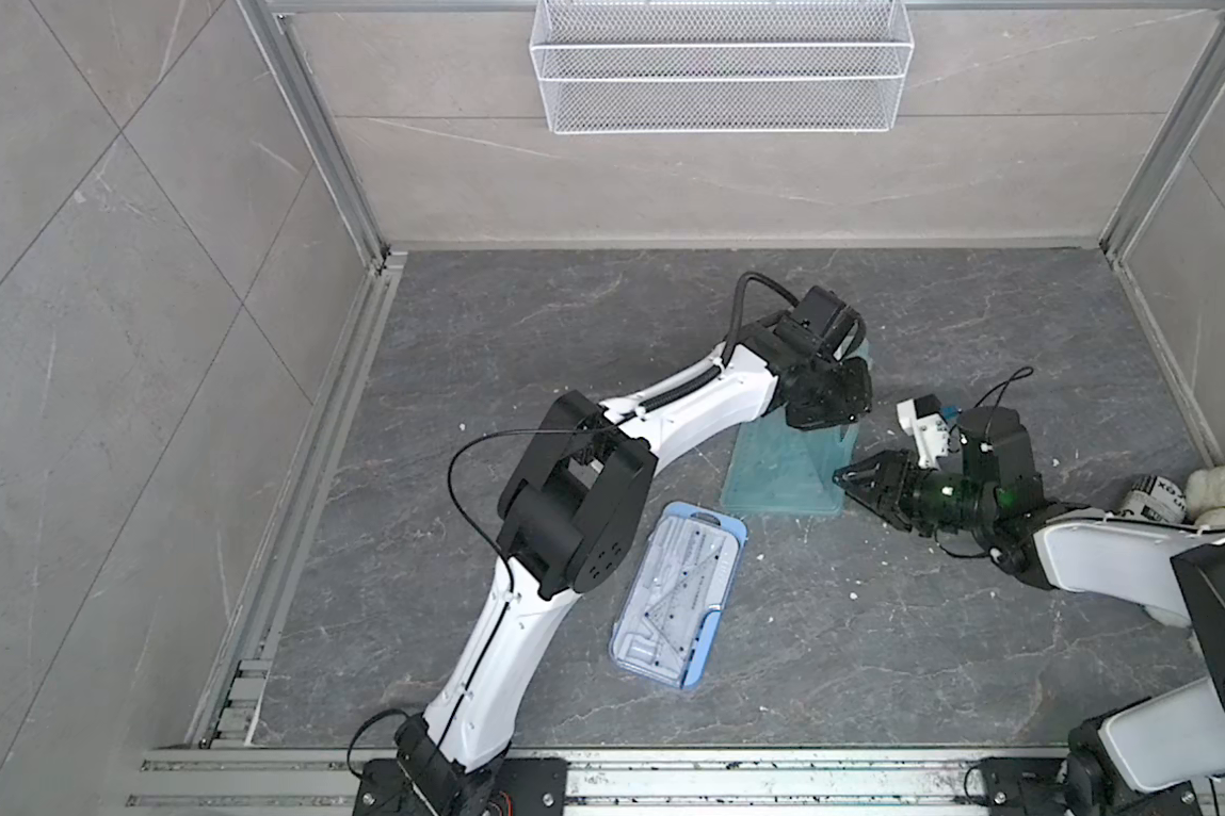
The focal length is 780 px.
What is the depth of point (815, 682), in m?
0.825
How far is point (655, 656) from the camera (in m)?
0.818
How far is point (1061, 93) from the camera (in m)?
1.064
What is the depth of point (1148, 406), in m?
1.052
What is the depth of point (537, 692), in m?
0.818
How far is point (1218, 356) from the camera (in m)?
1.055
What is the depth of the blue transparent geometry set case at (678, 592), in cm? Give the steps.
Edge pixels: (645, 677), (711, 506)
Real size ≈ 20.2 cm
Size in pixels = √((711 − 645)² + (677 − 506)²) = 183 px
Distance = focal length × real size ÷ size in pixels = 780 × 20.2 ÷ 183 = 86.1 cm
